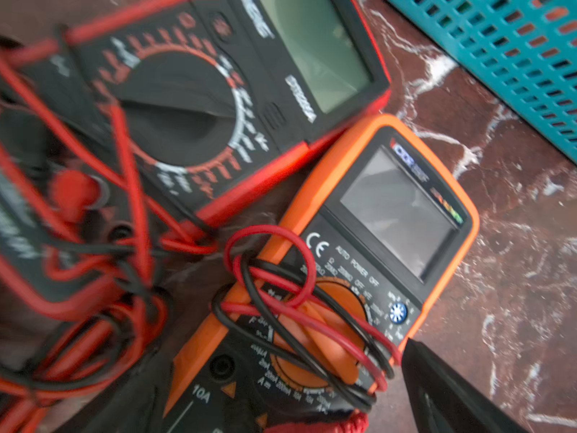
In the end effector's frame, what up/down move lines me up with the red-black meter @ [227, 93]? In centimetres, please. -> For the arm to point straight at the red-black meter @ [227, 93], its up/down shift in gripper coordinates is 8.5 cm up.
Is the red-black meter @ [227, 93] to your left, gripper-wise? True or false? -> True
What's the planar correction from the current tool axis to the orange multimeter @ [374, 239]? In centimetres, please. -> You'd move 3.9 cm to the right and 3.0 cm up.
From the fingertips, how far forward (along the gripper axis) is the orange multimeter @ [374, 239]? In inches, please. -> The orange multimeter @ [374, 239]: 1.2 in.
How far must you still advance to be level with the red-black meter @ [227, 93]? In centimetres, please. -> Looks like 5.1 cm.
